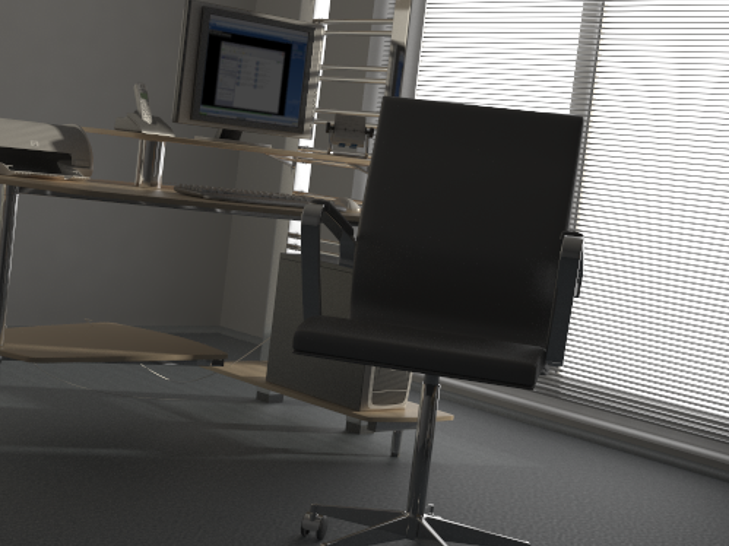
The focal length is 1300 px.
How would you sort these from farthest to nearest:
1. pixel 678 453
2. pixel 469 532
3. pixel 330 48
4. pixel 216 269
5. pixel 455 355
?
pixel 216 269, pixel 330 48, pixel 678 453, pixel 469 532, pixel 455 355

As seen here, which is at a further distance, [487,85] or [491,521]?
[487,85]

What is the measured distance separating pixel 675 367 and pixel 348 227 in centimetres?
204

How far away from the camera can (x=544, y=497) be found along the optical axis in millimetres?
3701

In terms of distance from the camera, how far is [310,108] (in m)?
4.20

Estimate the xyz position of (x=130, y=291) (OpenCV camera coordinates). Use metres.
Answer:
(-1.05, 0.08, 5.78)

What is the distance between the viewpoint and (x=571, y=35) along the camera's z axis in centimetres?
495

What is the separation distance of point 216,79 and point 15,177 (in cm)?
79

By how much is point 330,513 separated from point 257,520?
222 mm

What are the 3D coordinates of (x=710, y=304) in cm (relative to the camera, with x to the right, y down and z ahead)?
(115, 10, 437)

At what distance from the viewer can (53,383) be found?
175 inches

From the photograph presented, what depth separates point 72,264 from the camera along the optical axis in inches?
218

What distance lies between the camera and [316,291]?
277 centimetres

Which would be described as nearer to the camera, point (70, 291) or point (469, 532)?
point (469, 532)

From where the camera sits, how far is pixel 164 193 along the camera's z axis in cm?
352

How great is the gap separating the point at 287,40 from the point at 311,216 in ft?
4.99

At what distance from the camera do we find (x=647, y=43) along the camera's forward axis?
471 centimetres

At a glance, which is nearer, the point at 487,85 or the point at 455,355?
the point at 455,355

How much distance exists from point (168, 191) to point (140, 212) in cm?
215

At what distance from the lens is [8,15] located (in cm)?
517

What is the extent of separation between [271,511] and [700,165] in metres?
2.05

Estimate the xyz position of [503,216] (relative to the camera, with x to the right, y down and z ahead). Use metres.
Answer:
(0.32, -0.13, 3.00)

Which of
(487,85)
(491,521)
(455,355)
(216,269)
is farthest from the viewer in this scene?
(216,269)
